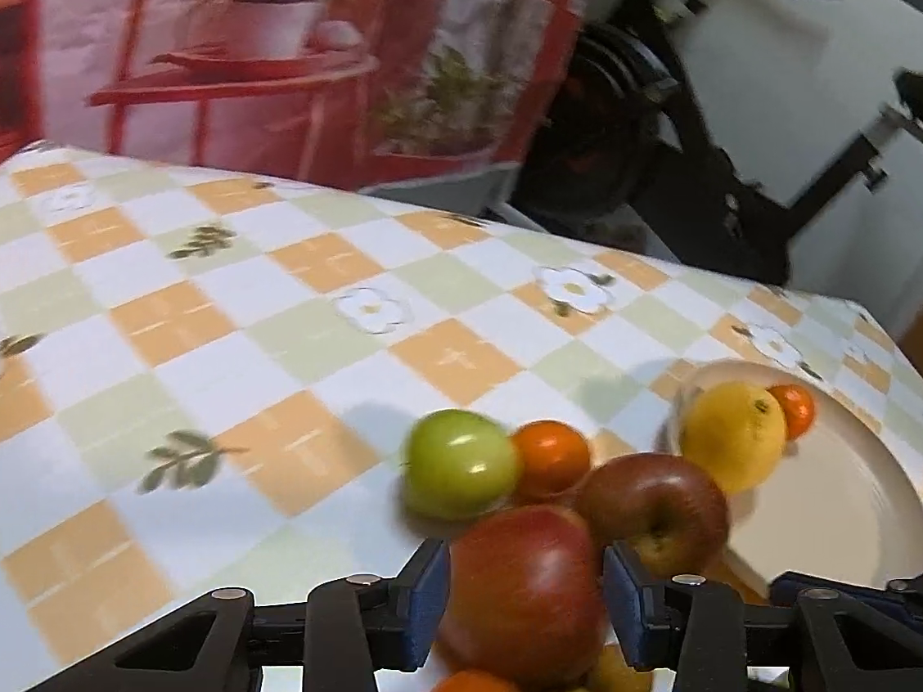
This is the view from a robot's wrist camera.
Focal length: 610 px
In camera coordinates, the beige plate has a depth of 34cm.
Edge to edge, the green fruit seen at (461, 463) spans 5cm.
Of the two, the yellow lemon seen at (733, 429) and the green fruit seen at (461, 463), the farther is the yellow lemon.
